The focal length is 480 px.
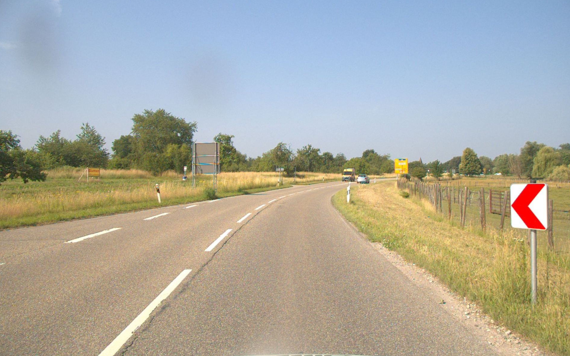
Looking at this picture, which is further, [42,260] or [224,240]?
[224,240]

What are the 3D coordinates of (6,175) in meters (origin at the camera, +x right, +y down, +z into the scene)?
(-17.88, -0.12, 31.25)

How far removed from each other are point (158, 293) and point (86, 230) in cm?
788

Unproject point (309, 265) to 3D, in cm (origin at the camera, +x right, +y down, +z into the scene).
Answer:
(42, 143, 825)

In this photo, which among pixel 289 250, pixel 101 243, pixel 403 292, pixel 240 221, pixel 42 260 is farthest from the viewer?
pixel 240 221

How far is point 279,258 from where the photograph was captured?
8907 mm

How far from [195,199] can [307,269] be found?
2126 cm

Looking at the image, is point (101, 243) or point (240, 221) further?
point (240, 221)

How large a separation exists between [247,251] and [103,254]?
2.77m

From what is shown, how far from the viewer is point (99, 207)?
22.5 metres

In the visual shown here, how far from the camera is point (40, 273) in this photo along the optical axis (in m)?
7.55

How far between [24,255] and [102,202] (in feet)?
48.2

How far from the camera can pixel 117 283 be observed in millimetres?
6790

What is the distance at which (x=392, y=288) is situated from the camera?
674cm

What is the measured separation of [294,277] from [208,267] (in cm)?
156

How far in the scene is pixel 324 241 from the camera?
37.1ft

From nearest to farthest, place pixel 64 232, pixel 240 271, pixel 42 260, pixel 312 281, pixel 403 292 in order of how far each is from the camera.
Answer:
pixel 403 292, pixel 312 281, pixel 240 271, pixel 42 260, pixel 64 232

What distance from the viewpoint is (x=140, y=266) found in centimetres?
818

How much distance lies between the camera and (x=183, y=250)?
32.2ft

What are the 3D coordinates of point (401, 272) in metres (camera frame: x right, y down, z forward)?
(1.90, 1.46, 7.85)

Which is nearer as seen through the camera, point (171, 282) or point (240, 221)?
point (171, 282)

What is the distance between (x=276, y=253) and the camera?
9.63 m

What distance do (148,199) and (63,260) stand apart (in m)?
19.3
